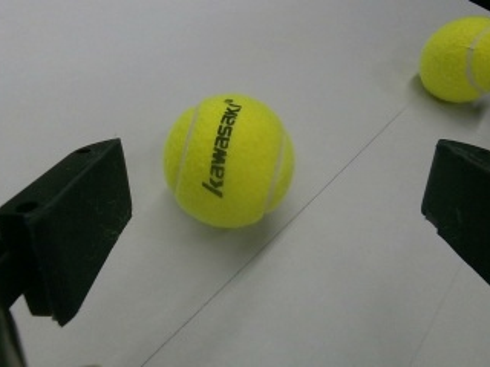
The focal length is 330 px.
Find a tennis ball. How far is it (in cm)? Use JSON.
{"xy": [227, 150], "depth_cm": 13.9}
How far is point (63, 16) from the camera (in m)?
0.261
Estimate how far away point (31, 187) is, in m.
0.068
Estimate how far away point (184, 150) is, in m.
0.146
